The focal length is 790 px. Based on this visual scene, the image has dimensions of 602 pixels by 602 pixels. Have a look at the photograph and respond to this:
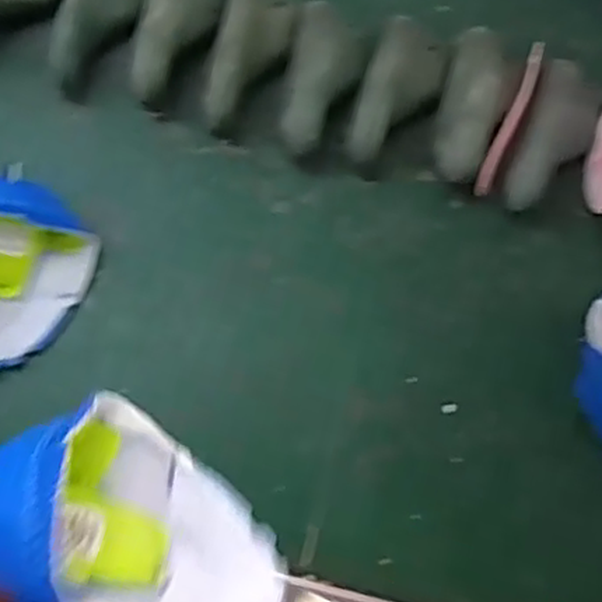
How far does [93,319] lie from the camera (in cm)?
63.0

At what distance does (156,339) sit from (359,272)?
17.8 cm

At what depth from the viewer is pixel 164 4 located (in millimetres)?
656

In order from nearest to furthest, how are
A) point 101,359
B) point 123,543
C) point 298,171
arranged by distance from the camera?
point 123,543
point 101,359
point 298,171

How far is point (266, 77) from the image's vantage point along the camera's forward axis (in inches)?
26.88

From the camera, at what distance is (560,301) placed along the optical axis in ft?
2.23

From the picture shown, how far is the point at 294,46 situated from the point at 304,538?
41.0cm

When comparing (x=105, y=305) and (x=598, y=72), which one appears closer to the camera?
(x=105, y=305)

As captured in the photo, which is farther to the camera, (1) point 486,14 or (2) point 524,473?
(1) point 486,14

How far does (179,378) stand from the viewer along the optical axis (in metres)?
0.64

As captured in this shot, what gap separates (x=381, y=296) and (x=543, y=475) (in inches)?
7.46

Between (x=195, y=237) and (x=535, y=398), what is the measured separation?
1.014ft

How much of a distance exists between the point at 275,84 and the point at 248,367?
249 millimetres

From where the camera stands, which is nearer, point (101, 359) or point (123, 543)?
point (123, 543)

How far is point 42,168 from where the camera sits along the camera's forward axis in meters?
0.64

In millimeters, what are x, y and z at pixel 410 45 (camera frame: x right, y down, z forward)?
(97, -226, 688)

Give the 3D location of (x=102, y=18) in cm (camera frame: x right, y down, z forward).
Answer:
(-17.3, -24.6, 66.1)

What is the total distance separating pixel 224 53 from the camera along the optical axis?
0.65 metres

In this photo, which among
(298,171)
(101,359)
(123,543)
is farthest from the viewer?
(298,171)

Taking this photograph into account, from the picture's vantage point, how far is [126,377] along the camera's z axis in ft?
2.06

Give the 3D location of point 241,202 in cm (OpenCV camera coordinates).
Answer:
(-5.2, -8.6, 67.4)

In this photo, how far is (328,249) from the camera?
2.209 feet

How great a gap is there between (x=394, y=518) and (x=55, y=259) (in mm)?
332
